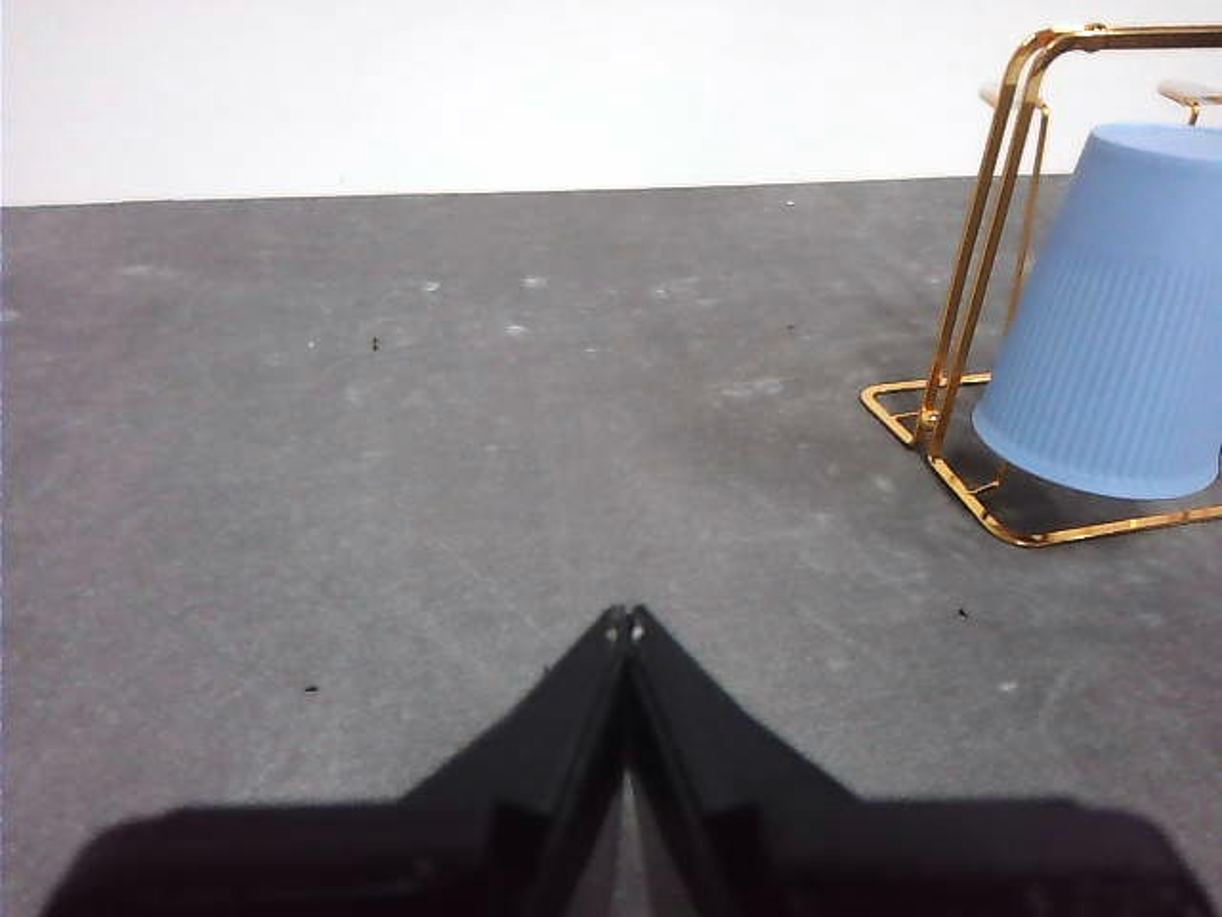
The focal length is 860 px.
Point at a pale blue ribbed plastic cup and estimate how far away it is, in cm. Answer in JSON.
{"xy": [1100, 402], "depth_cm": 29.3}
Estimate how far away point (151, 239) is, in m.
0.62
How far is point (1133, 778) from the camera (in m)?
0.25
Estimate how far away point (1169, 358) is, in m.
0.28
